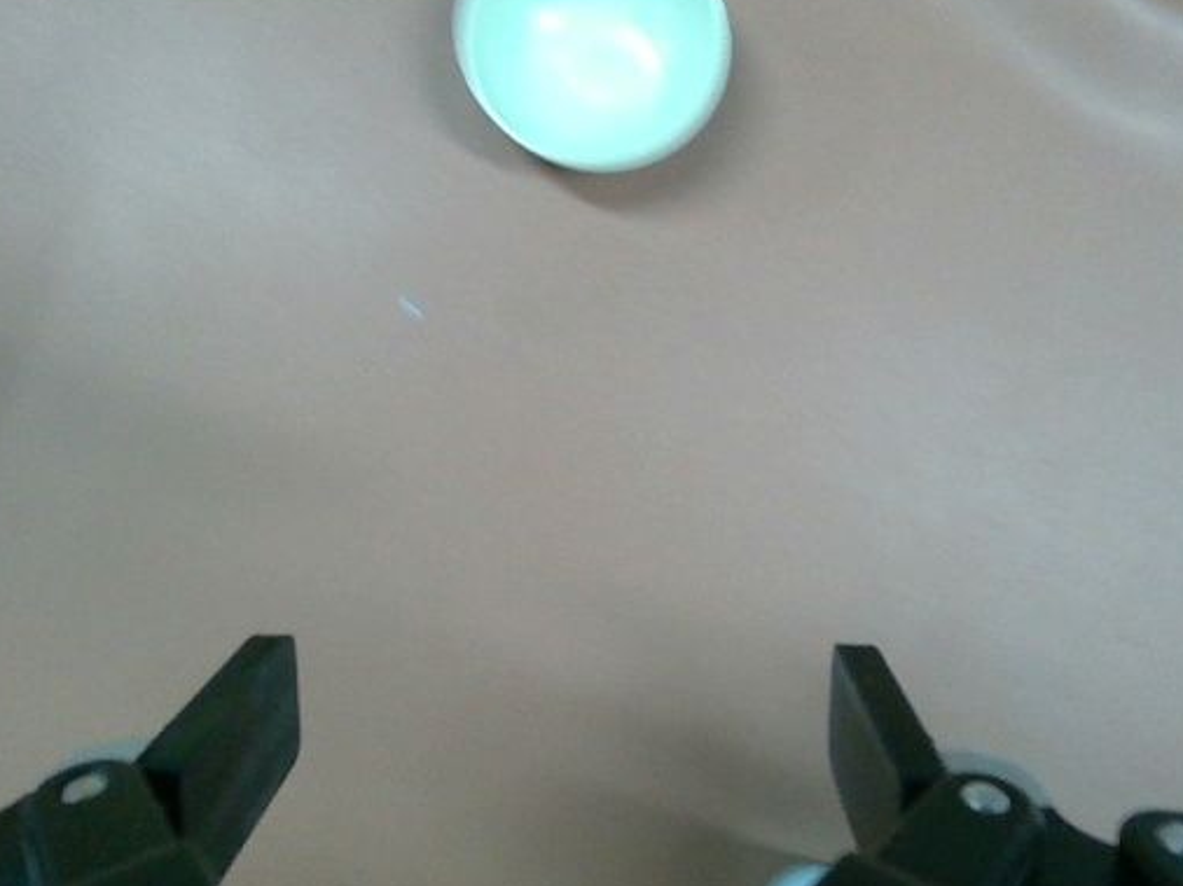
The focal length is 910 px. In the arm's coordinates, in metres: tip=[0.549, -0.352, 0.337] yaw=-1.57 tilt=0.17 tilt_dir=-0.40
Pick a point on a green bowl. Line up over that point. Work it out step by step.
Green bowl: pixel (592, 24)
Spot straight below the gripper: (566, 502)
Error right in the picture ≈ 0.019 m
Error up in the picture ≈ 0.263 m
Picture right, in the arm's axes = (cos(yaw), sin(yaw)) = (cos(-1.57), sin(-1.57)) = (0.001, -1.000)
Picture up, in the arm's axes = (-sin(yaw), cos(yaw)) = (1.000, 0.001)
Move = error right × picture right + error up × picture up = 0.019 × (0.001, -1.000) + 0.263 × (1.000, 0.001) = (0.263, -0.019) m
Goal = tip + move = (0.549, -0.352) + (0.263, -0.019) = (0.812, -0.371) m
Length of the move = √(0.263² + (-0.019)²) = 0.264 m
Already lined up (within 0.02 m)? 0.264 ≥ 0.02, so no
